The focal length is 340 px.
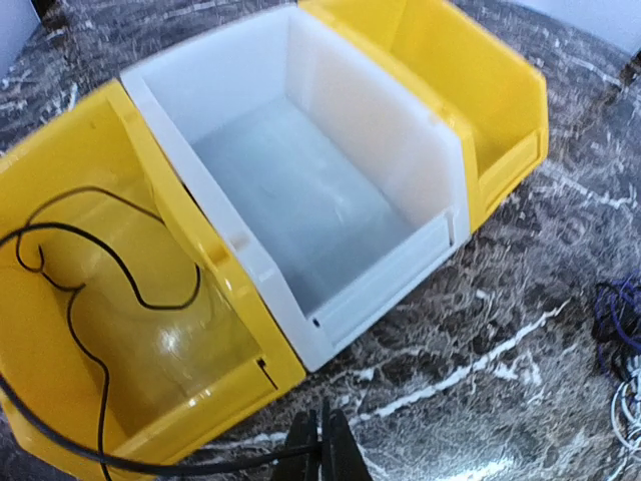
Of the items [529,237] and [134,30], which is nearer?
[529,237]

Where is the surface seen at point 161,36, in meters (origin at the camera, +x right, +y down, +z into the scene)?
(-0.150, -0.205, 0.279)

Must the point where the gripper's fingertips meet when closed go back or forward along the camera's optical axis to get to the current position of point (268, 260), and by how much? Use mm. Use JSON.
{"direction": "forward", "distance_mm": 31}

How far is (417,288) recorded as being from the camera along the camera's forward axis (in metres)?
0.209

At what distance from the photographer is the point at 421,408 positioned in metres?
0.181

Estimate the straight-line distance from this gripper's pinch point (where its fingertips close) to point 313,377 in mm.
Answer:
94

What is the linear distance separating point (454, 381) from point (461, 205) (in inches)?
4.20

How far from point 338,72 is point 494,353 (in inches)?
8.13

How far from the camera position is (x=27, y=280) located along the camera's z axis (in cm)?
15.3

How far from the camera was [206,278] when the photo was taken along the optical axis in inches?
7.71

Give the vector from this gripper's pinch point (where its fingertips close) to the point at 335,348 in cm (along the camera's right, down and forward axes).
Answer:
(0.8, -0.4, 6.4)

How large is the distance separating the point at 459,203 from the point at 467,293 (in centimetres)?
7.1

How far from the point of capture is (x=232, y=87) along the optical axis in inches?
8.12

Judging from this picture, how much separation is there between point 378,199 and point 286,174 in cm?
6.3

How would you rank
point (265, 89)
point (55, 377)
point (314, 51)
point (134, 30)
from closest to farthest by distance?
1. point (55, 377)
2. point (314, 51)
3. point (265, 89)
4. point (134, 30)

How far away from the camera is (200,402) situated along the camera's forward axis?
0.439ft

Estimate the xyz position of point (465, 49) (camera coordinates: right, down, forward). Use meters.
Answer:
(0.124, -0.155, 0.230)

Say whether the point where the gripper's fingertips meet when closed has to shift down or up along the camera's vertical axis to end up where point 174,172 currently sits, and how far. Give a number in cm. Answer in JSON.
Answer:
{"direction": "up", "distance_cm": 8.3}

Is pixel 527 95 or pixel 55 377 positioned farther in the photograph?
pixel 527 95

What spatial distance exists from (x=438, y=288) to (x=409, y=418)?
8.4 centimetres

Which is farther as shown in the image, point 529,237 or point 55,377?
point 529,237

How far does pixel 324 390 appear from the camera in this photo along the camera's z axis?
182 millimetres

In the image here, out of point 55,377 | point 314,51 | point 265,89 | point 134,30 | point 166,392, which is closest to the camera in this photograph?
point 55,377

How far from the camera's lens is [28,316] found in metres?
0.134

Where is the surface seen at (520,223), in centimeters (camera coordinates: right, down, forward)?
(16.2, -1.4, 23.4)

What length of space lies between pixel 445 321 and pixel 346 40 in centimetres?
18.1

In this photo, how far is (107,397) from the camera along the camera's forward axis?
0.162 meters
